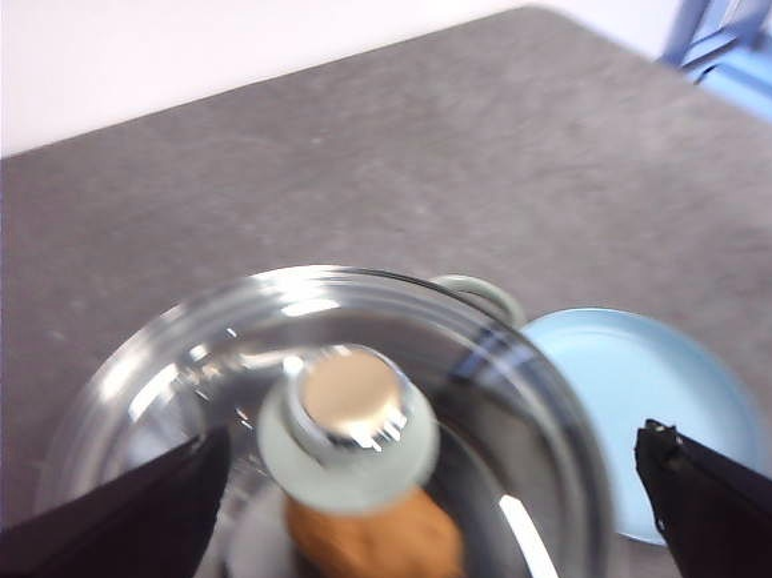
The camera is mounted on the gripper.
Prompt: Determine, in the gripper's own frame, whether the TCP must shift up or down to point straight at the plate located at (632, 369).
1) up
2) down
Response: 2)

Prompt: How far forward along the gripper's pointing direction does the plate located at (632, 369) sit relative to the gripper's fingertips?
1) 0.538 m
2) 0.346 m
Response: 2)

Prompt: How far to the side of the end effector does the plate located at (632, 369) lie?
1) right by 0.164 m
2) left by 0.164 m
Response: 1)

